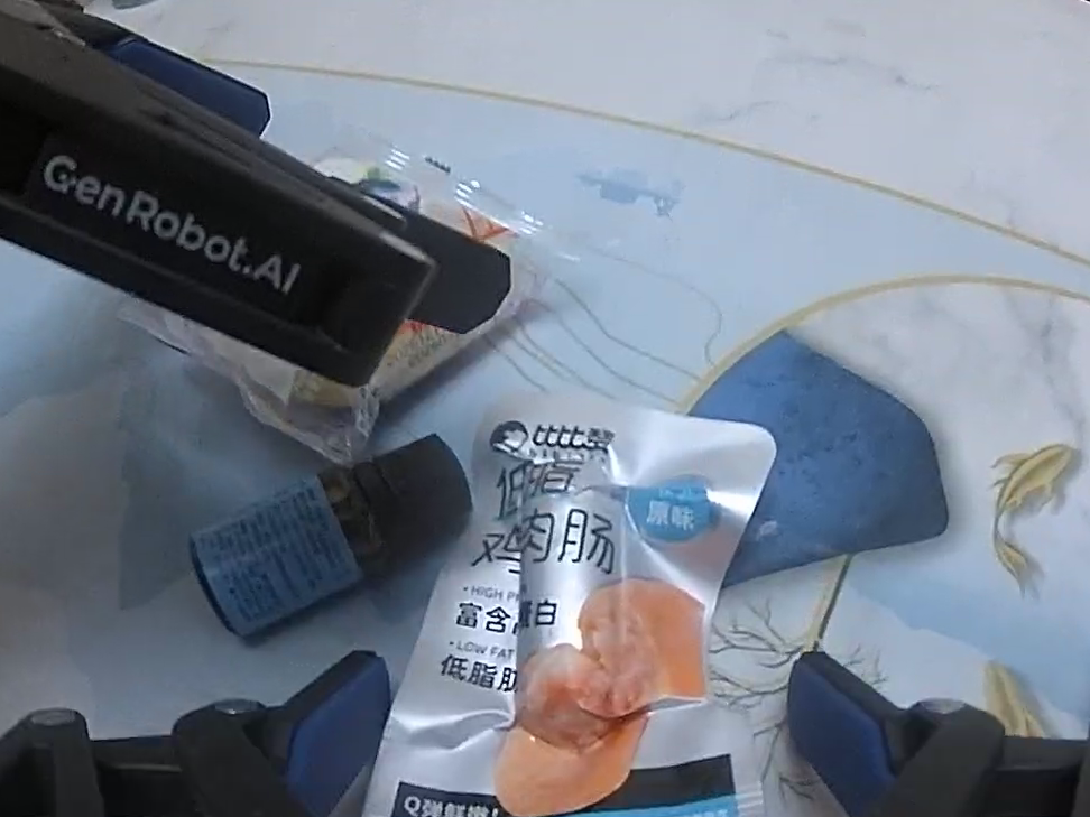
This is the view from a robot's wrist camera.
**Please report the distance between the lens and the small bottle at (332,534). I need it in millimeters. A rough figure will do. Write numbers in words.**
one hundred sixty-five millimetres

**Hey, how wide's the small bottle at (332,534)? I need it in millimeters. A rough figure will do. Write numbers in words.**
twenty-four millimetres

